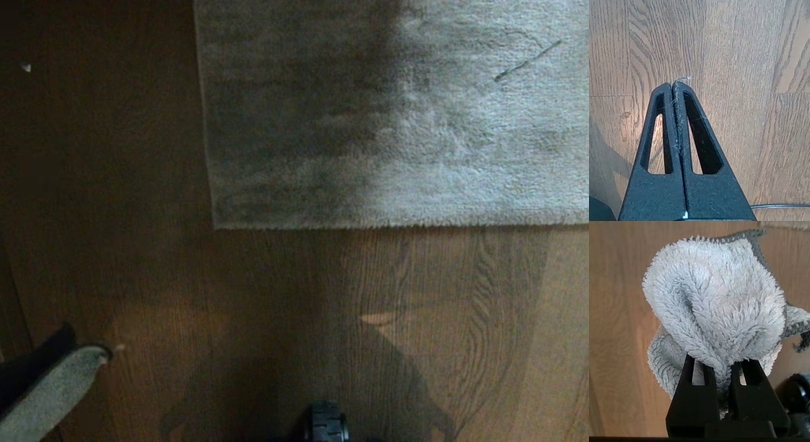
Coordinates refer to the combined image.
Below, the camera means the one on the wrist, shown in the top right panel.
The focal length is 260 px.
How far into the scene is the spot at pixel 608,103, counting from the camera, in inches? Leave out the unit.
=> 18.4
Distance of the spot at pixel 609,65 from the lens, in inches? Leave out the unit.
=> 17.2
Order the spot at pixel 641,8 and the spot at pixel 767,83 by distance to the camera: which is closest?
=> spot at pixel 641,8
